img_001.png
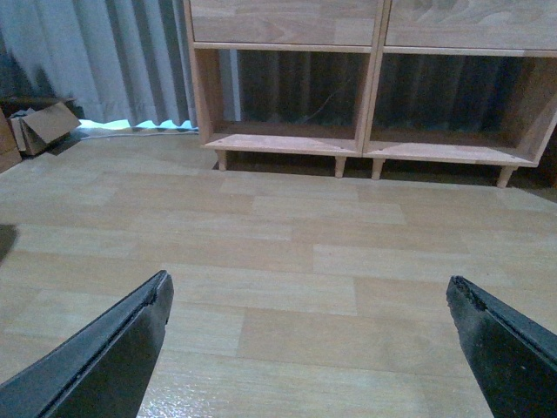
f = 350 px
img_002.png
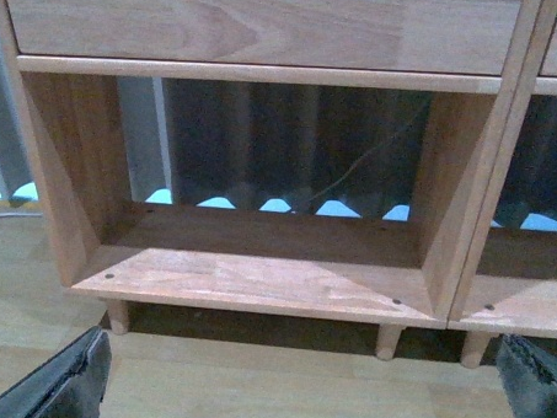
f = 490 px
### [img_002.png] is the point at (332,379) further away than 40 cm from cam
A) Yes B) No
A

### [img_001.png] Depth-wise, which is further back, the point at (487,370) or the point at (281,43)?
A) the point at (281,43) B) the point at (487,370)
A

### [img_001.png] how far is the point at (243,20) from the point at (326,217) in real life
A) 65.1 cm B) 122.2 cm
A

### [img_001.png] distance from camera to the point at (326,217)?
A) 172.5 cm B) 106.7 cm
B

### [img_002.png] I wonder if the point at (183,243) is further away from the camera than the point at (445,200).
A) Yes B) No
A

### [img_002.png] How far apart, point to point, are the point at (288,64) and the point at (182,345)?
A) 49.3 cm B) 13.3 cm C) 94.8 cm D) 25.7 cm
A

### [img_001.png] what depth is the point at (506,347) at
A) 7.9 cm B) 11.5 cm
A

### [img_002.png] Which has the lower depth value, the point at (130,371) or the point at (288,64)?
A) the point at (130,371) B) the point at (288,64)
B

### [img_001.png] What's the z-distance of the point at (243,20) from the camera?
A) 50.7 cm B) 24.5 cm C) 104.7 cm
C

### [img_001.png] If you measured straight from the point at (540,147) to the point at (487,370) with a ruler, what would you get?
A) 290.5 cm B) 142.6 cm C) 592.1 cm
B

